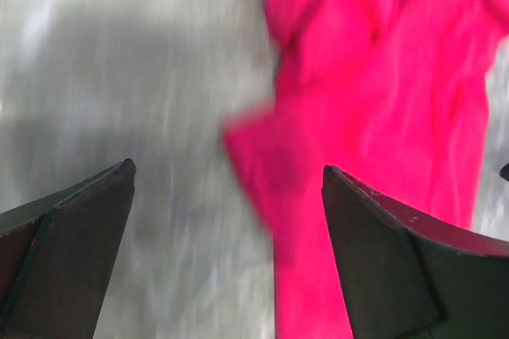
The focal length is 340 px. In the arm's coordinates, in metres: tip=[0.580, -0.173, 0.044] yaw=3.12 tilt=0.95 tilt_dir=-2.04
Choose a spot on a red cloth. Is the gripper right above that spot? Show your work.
Red cloth: pixel (387, 54)
Where the gripper would land: (201, 163)
Offset right in the picture ≈ 0.106 m
Offset up in the picture ≈ 0.059 m
Picture right, in the arm's axes = (cos(yaw), sin(yaw)) = (cos(3.12), sin(3.12)) = (-1.000, 0.022)
Picture up, in the arm's axes = (-sin(yaw), cos(yaw)) = (-0.022, -1.000)
Move = offset right * picture right + offset up * picture up = 0.106 * (-1.000, 0.022) + 0.059 * (-0.022, -1.000) = (-0.107, -0.057) m
Target = tip + move = (0.580, -0.173) + (-0.107, -0.057) = (0.473, -0.230) m
Distance to move = sqrt((-0.107)^2 + (-0.057)^2) = 0.121 m
Lined up (within 0.02 m)? 0.121 >= 0.02, so no
